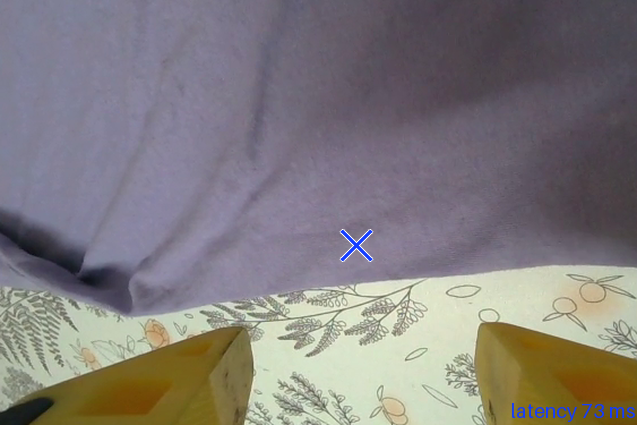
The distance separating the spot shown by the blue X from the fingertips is 2.4 in.
